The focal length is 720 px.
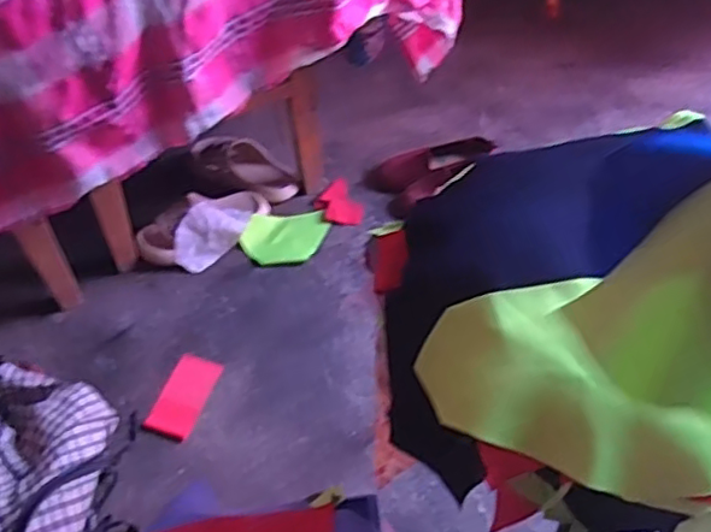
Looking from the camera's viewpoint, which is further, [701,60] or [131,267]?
[701,60]

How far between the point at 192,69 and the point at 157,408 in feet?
1.48

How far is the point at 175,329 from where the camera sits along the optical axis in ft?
3.52

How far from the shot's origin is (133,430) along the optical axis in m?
0.96

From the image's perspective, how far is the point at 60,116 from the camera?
0.79m

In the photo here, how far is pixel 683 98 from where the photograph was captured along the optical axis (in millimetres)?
1485

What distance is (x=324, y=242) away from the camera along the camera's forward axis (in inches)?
46.86

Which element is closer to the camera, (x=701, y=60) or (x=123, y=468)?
(x=123, y=468)

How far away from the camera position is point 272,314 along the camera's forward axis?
1.09 metres

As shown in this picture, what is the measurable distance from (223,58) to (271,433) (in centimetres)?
49.0

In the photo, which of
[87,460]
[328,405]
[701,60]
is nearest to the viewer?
[87,460]

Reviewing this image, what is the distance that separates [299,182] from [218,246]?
0.20 meters

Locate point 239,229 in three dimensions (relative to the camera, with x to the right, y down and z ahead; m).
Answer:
(-0.189, -0.060, 1.173)

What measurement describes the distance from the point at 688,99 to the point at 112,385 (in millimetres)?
1240

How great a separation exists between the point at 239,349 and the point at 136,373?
14.6 centimetres

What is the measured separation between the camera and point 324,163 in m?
1.28

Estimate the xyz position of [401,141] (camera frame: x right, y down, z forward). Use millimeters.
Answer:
(90, -243, 1404)

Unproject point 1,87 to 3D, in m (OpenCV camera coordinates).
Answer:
(-0.368, -0.186, 0.752)

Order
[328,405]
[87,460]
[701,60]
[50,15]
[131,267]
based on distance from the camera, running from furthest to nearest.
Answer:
[701,60] > [131,267] > [328,405] > [87,460] > [50,15]

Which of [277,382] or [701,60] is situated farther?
[701,60]

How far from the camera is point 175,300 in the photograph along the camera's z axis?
110.5cm

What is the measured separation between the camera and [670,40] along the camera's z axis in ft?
6.03

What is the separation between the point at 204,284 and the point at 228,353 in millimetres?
140
